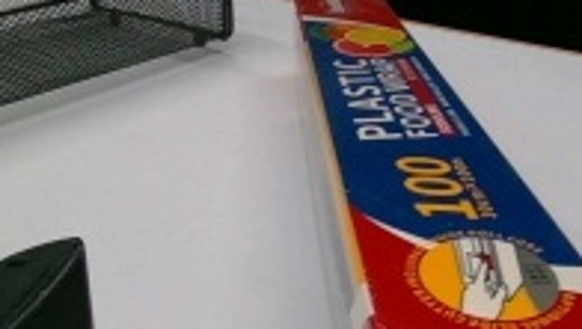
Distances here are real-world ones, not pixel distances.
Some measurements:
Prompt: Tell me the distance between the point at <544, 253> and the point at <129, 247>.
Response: They're about 6 in apart.

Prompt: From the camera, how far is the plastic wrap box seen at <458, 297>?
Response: Approximately 5 in.

